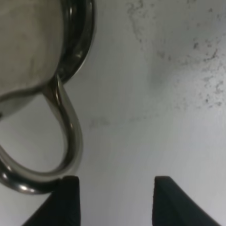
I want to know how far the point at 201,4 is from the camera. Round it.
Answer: Around 12 cm.
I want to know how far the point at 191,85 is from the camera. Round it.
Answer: Around 14 cm.
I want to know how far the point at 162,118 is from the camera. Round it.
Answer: Around 15 cm.
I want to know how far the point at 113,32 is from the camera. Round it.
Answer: Around 14 cm.
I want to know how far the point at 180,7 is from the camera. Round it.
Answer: Around 12 cm.
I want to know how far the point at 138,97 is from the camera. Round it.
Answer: Around 15 cm.
